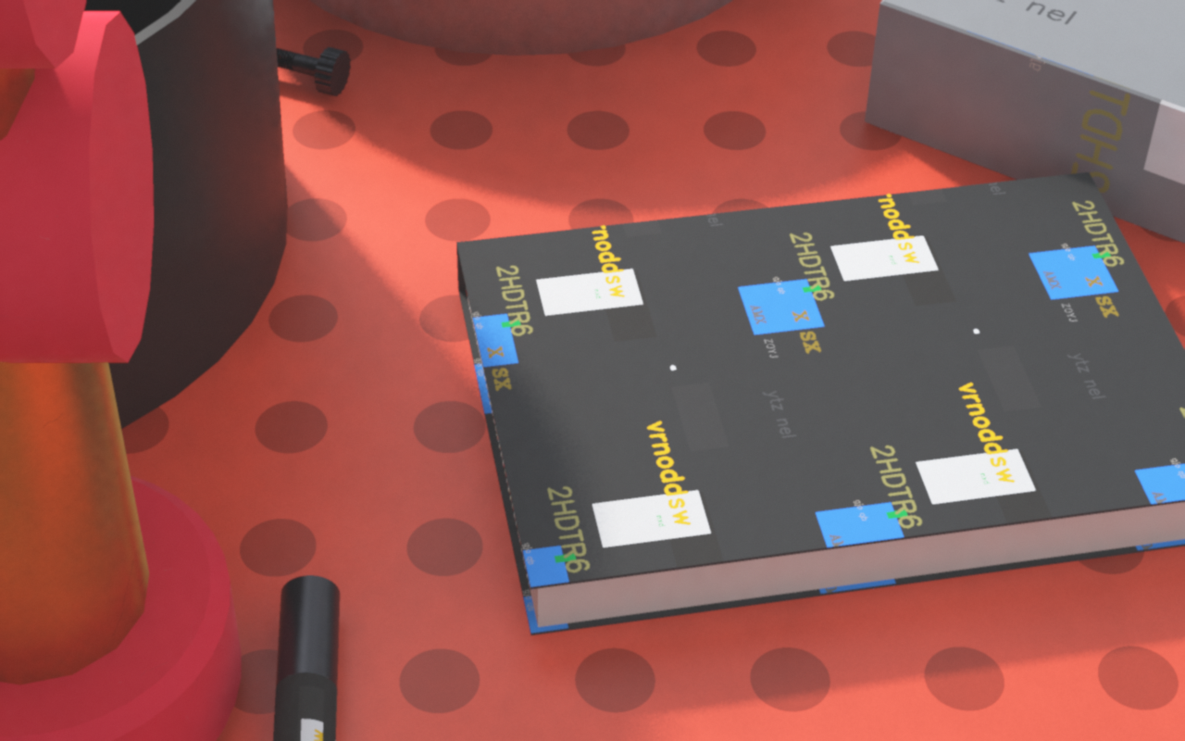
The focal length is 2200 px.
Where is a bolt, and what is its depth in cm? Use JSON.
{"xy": [320, 69], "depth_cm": 67.4}
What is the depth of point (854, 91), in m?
0.69
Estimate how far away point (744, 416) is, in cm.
56.3
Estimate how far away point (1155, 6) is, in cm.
64.7
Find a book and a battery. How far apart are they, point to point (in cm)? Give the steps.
Book: pixel (823, 398), depth ≈ 56.8 cm
Battery: pixel (307, 660), depth ≈ 51.0 cm
Gap in the image plane ≈ 13.9 cm
Depth gap = 56.8 - 51.0 = 5.8 cm
Distance = √(gap in the image plane² + depth gap²) = √(13.9² + 5.8²) = 15.1 cm
